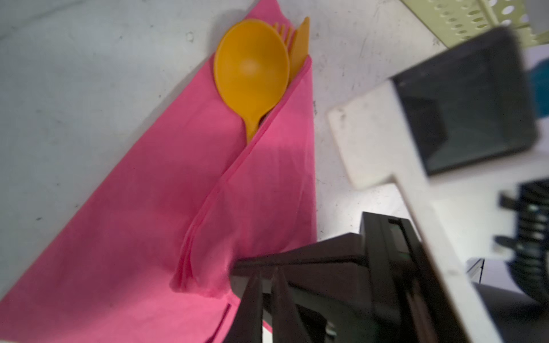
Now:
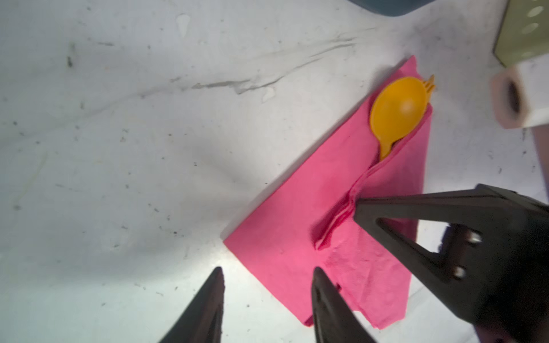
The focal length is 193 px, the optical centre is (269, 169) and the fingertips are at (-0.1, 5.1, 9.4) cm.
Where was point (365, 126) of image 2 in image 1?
[215, 99]
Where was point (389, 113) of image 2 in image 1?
[240, 75]
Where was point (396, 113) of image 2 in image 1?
[251, 75]
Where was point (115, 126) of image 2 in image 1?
out of view
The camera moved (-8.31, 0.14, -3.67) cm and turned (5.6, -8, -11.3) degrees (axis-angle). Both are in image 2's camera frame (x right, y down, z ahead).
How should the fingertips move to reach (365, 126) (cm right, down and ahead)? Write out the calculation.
In image 1: (215, 99)
Lens distortion: small
Without the rotation = (215, 99) rotated by (-5.6, 8, 11.3) degrees = (256, 115)
Parallax in x = 256 − 365 = -109 px
Pixels from centre = 256 − 269 = -13 px
Depth = (focal length × move right − pixels from centre × move ahead) ÷ parallax = (193 × (-8.31) − (-13) × (-3.67)) ÷ (-109) = (-1603.83 − 47.71) ÷ (-109) = -1651.54 ÷ (-109) = 15.2 cm
Right of the camera ≈ 7.5 cm
Down from the camera ≈ -3.1 cm
Offset = (right, down, depth) − fingertips = (7.5, -3.1, 15.2) − (-0.1, 5.1, 9.4) = (7.6, -8.2, 5.8) cm
Would the fingertips close on that exact spot? no
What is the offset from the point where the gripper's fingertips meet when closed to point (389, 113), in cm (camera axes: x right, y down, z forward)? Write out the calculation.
In image 1: (240, 75)
Lens distortion: small
Without the rotation = (240, 75) rotated by (-5.6, 8, 11.3) degrees = (284, 97)
Parallax in x = 284 − 389 = -105 px
Pixels from centre = 284 − 269 = 15 px
Depth = (focal length × move right − pixels from centre × move ahead) ÷ parallax = (193 × (-8.31) − 15 × (-3.67)) ÷ (-105) = (-1603.83 − (-55.05)) ÷ (-105) = -1548.78 ÷ (-105) = 14.8 cm
Right of the camera ≈ 9.2 cm
Down from the camera ≈ -4.0 cm
Offset = (right, down, depth) − fingertips = (9.2, -4.0, 14.8) − (-0.1, 5.1, 9.4) = (9.3, -9.1, 5.4) cm
Would the fingertips close on that exact spot? no
